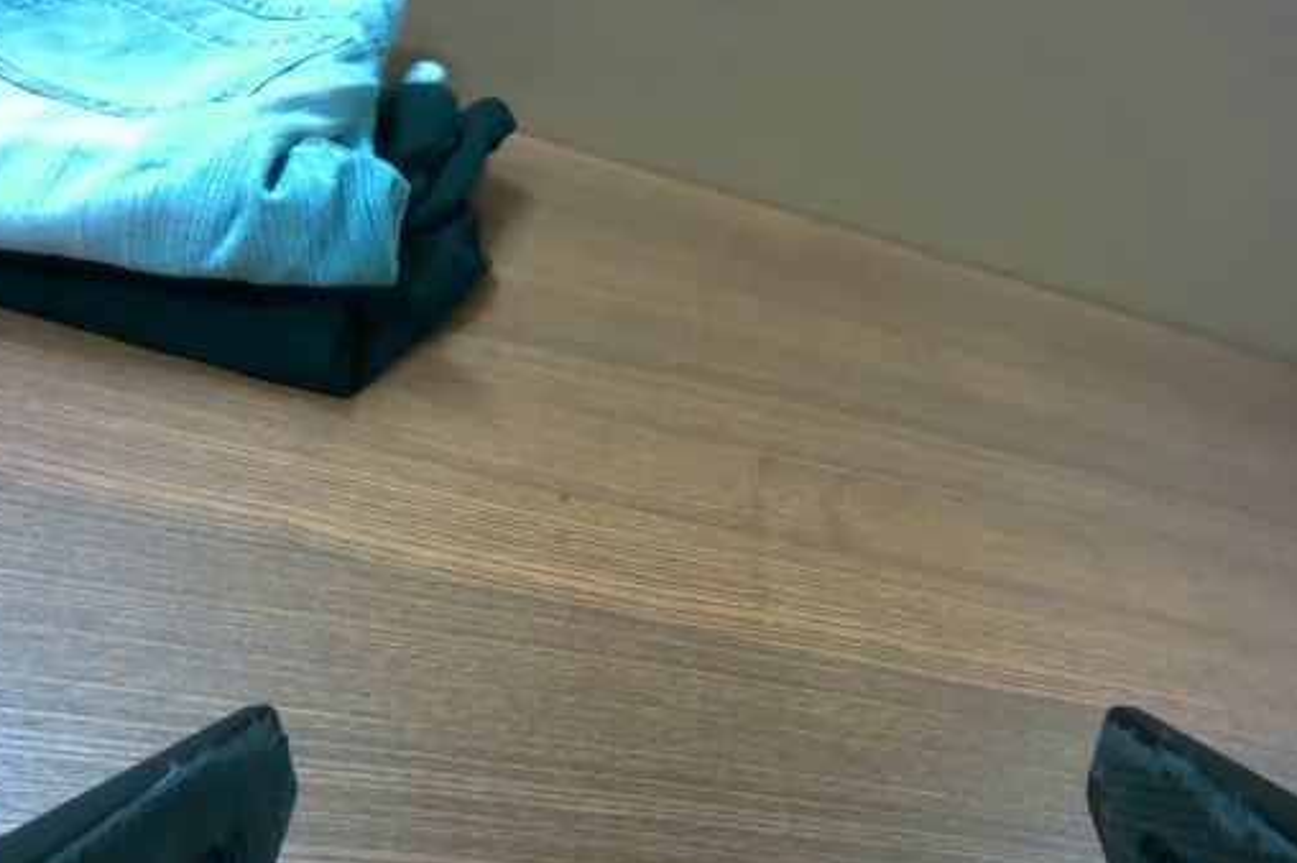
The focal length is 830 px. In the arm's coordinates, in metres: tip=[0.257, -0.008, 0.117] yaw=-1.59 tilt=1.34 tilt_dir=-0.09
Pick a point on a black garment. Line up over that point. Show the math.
Black garment: pixel (307, 338)
Going straight down, the gripper lands: below the image
Offset right in the image ≈ -0.114 m
Offset up in the image ≈ 0.204 m
Image right, in the arm's axes = (cos(yaw), sin(yaw)) = (cos(-1.59), sin(-1.59)) = (-0.019, -1.000)
Image up, in the arm's axes = (-sin(yaw), cos(yaw)) = (1.000, -0.019)
Move = offset right * image right + offset up * image up = -0.114 * (-0.019, -1.000) + 0.204 * (1.000, -0.019) = (0.206, 0.110) m
Target = tip + move = (0.257, -0.008) + (0.206, 0.110) = (0.463, 0.102) m
Length of the move = sqrt(0.206^2 + 0.110^2) = 0.234 m
Lined up before the move (within 0.02 m)? 0.234 >= 0.02, so no
